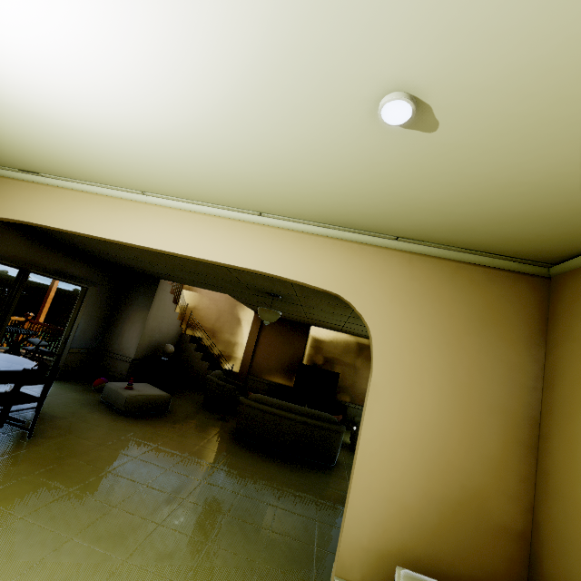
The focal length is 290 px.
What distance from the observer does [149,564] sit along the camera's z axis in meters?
2.30

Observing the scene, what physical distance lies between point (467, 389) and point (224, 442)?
4612 millimetres

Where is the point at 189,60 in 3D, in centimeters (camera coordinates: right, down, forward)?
(-37, -84, 106)

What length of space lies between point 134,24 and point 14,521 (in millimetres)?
3582

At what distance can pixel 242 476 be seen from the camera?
4.14 meters

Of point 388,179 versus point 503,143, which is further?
point 388,179

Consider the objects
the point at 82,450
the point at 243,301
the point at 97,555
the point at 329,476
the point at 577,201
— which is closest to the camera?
the point at 577,201

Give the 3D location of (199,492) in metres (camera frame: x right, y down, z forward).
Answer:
(-1.09, 2.41, 3.47)

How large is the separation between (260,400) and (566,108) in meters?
5.60

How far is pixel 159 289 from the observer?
25.1ft

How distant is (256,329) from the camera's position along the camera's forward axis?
32.9 feet

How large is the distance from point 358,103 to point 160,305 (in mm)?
7851

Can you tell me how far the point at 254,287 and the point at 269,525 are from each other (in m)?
3.41

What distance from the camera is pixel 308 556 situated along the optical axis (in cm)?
285

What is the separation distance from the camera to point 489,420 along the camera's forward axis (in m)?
1.78

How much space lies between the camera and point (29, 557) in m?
2.11

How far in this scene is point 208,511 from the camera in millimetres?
3152

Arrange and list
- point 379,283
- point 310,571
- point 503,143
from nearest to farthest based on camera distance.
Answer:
point 503,143 < point 379,283 < point 310,571

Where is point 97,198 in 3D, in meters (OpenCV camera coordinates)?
(-1.64, -0.78, 2.47)

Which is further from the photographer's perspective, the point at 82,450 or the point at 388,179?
the point at 82,450

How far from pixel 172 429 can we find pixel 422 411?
480cm

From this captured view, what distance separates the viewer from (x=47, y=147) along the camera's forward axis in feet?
6.56

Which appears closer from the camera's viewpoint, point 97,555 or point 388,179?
point 388,179
